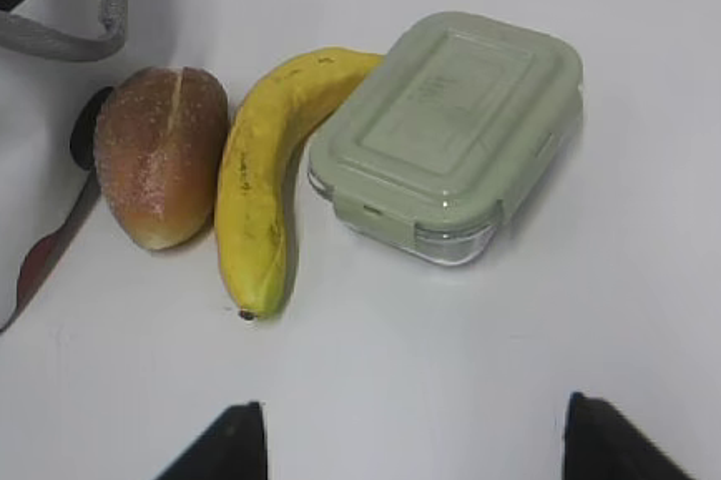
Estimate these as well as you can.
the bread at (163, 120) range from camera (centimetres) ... 41.7
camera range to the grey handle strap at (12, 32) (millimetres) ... 366
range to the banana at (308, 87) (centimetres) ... 46.4
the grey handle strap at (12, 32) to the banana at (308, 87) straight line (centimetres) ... 15.3
